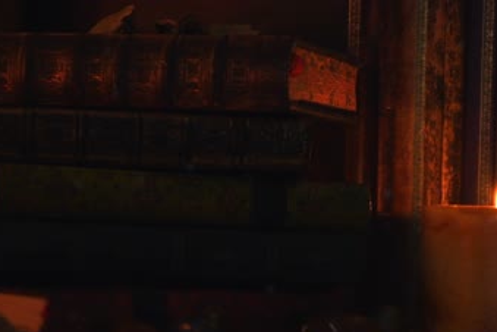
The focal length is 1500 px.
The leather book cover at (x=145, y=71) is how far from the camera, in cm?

76.1 centimetres

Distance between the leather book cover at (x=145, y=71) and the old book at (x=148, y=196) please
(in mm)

64 millimetres

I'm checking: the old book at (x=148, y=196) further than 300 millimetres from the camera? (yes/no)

Yes

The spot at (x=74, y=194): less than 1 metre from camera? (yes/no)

Yes

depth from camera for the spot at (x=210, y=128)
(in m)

0.757 metres

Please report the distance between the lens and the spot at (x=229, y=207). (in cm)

76.0 centimetres

